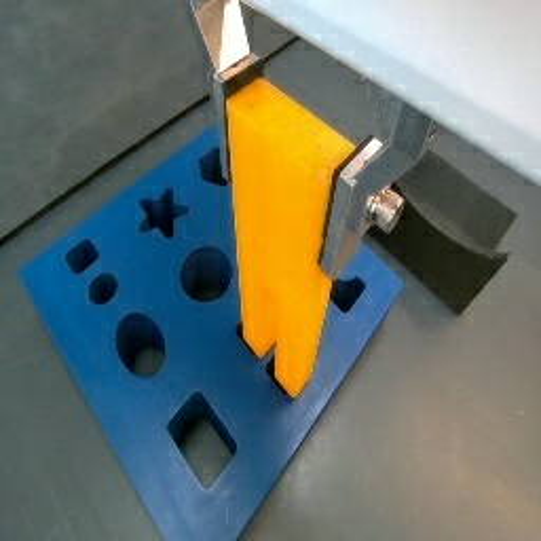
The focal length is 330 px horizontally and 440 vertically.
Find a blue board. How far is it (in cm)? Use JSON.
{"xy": [155, 269], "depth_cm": 27.2}
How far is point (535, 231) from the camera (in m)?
0.384
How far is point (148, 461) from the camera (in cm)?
21.0
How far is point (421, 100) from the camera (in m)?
0.071
